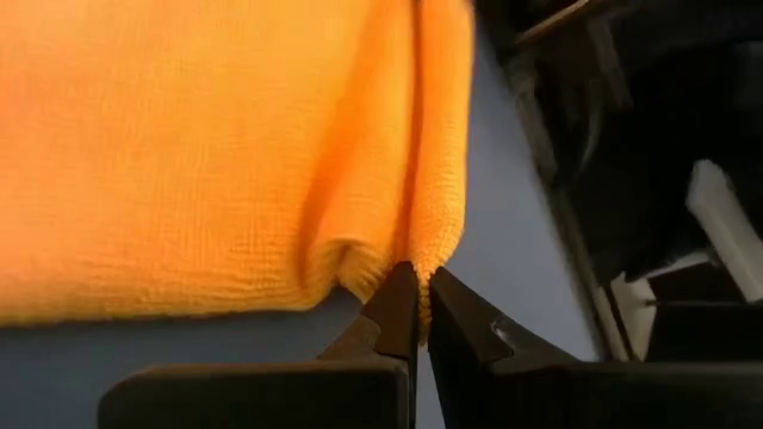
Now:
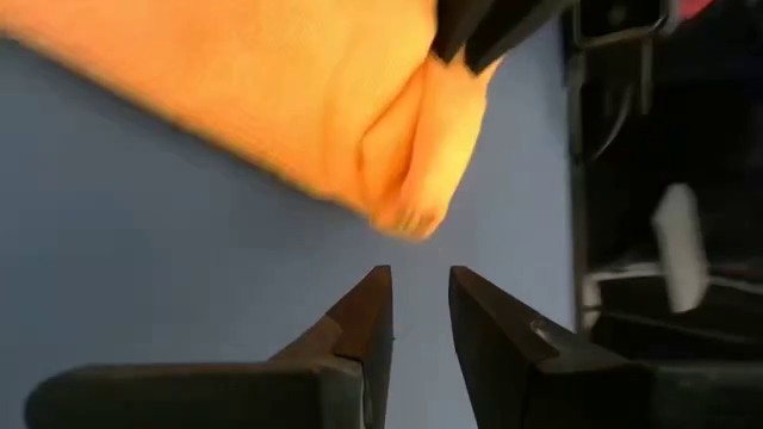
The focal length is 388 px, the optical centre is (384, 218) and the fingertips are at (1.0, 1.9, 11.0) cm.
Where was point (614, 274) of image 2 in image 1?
[664, 269]
